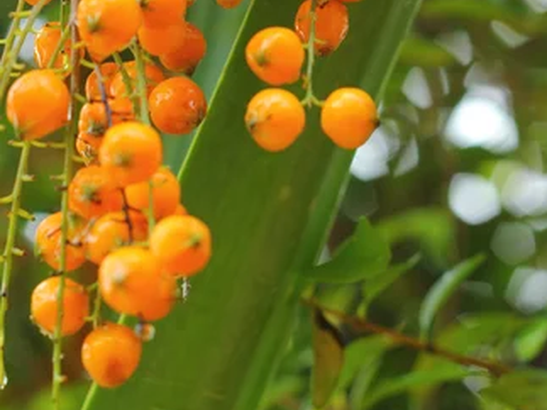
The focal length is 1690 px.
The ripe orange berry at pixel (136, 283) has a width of 1.1 cm.
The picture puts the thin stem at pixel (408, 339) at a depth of 33.9 cm.
